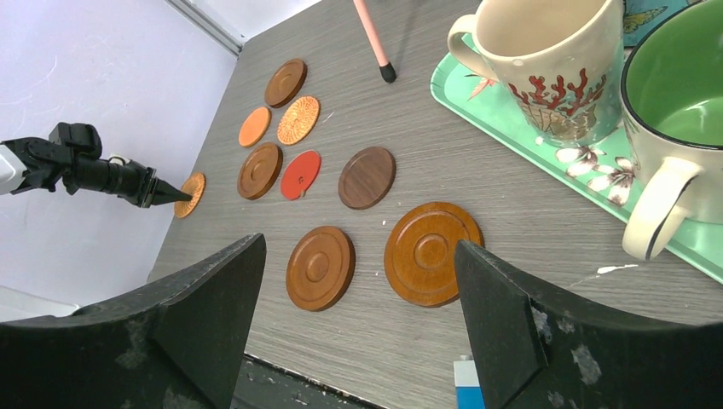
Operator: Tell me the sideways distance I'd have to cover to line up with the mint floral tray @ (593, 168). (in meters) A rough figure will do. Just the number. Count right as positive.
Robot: +0.20
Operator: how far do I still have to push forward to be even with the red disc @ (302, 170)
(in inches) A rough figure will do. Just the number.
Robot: 13
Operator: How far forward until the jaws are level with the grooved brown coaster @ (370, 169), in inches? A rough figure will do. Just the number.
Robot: 10
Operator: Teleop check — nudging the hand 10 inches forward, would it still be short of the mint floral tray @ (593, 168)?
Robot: No
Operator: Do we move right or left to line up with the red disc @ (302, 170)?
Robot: left
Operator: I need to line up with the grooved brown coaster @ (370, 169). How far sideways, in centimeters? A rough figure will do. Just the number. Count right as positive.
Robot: +1
